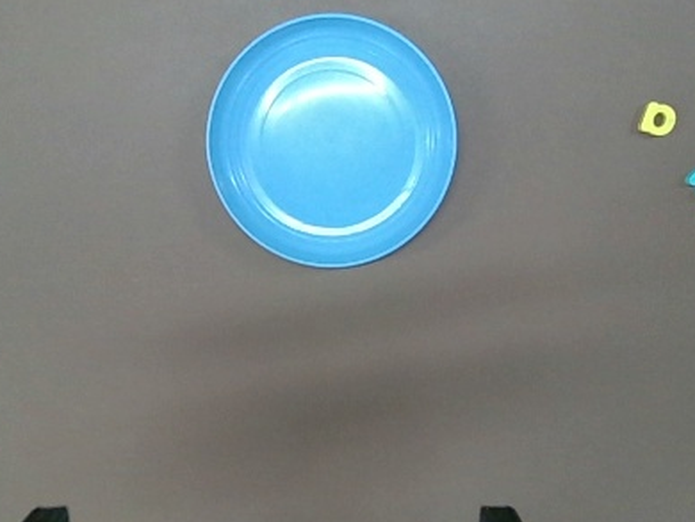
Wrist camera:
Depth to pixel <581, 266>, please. ~58.6 centimeters
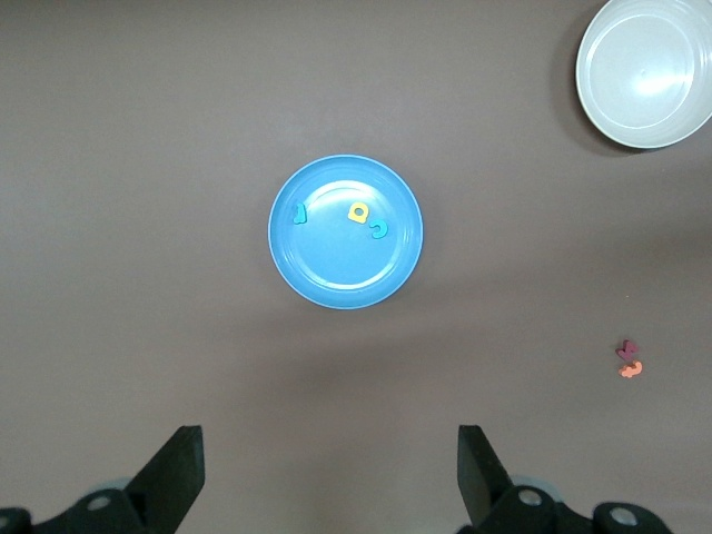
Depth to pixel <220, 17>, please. ~53.2 centimeters
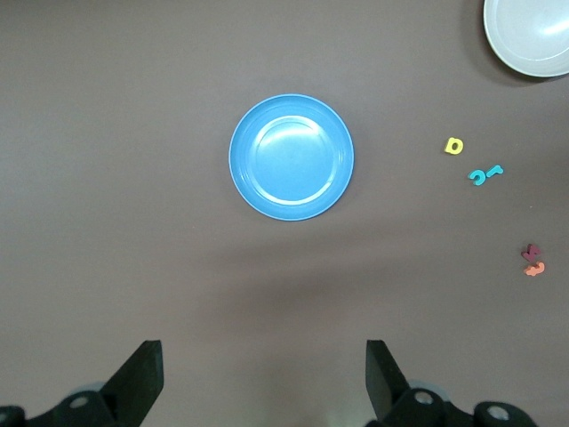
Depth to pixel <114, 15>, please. ~54.0 centimeters
